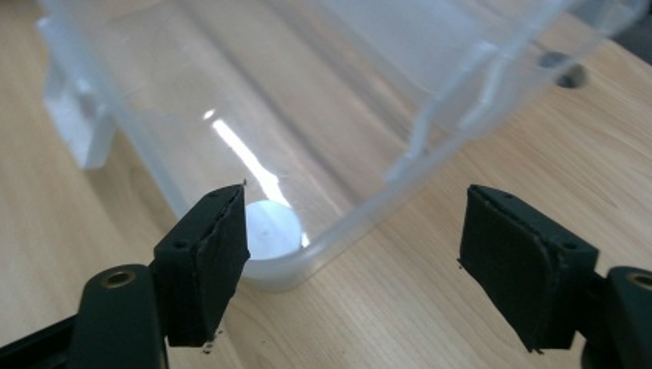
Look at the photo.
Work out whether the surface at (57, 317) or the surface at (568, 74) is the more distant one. the surface at (568, 74)
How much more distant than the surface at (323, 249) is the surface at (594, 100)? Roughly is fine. about 89 mm
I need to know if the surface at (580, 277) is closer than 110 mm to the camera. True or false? true
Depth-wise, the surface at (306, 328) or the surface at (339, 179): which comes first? the surface at (306, 328)
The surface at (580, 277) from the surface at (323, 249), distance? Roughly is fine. about 179 mm
